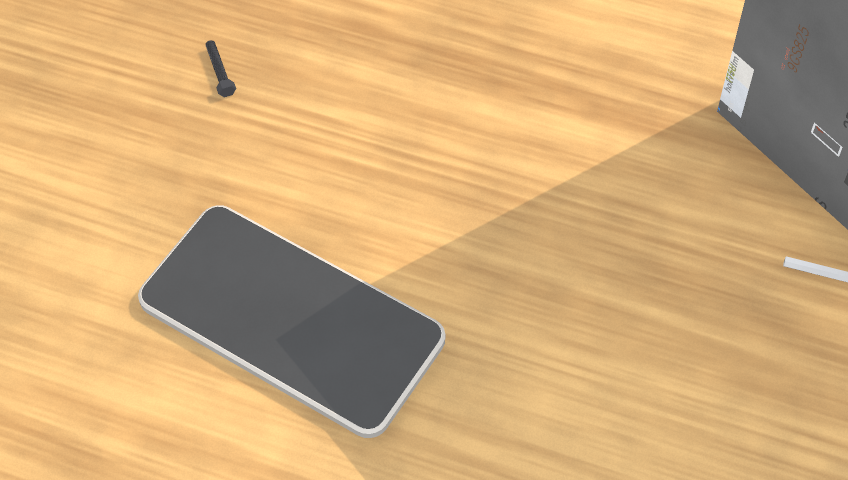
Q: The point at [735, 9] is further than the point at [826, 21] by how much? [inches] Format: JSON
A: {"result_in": 7}
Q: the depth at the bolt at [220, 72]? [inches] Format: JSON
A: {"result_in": 34}
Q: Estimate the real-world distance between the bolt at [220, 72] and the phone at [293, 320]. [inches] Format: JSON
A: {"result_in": 7}
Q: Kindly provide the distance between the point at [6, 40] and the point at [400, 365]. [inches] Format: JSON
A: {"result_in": 13}
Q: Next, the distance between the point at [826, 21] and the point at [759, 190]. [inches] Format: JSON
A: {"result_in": 5}
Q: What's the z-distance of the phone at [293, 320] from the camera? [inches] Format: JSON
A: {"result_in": 31}
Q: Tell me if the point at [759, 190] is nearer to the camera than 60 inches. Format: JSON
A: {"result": true}
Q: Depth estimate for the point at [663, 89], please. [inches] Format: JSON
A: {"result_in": 34}
